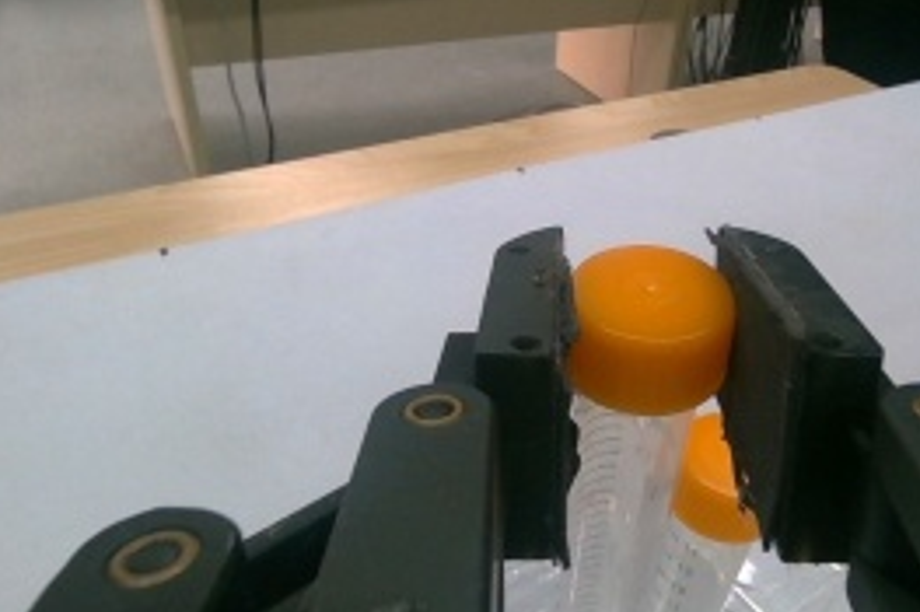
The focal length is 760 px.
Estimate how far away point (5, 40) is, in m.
2.37
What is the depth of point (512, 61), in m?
2.45
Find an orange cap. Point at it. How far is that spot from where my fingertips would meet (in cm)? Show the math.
Where the fingertips would meet: at (630, 297), depth: about 11.2 cm
Orange cap: at (652, 299), depth: about 9.7 cm
Ahead = object depth - fingertip depth = 9.7 - 11.2 = -1.5 cm
Right of the fingertips: about 0.2 cm
Down from the fingertips: about 0.0 cm
Straight-line distance = sqrt(ahead^2 + right^2 + down^2) = sqrt((-1.5)^2 + 0.2^2 + 0.0^2) = 1.5 cm
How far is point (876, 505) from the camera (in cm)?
7.4
